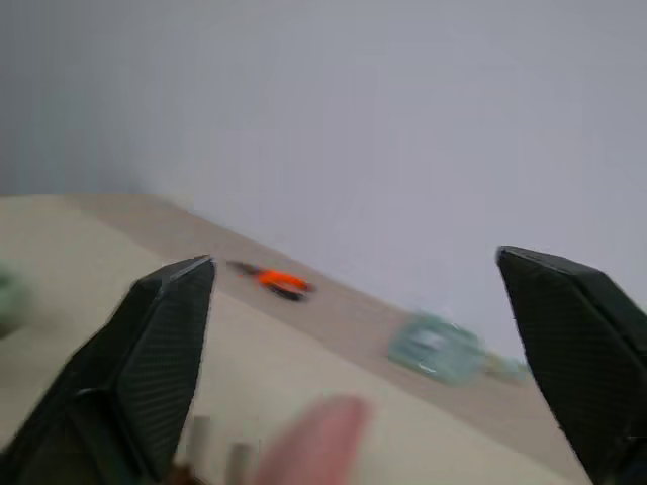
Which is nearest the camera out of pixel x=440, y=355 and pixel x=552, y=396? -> pixel x=552, y=396
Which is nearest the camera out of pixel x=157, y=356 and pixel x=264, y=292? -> pixel x=157, y=356
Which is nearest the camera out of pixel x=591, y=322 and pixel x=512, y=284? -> pixel x=591, y=322
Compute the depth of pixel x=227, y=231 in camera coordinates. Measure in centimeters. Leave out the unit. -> 86.9
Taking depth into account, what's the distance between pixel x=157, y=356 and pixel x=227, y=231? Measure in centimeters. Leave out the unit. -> 82.0
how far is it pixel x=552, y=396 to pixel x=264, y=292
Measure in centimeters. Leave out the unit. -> 59.8
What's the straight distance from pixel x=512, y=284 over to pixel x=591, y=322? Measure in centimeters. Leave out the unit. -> 2.9
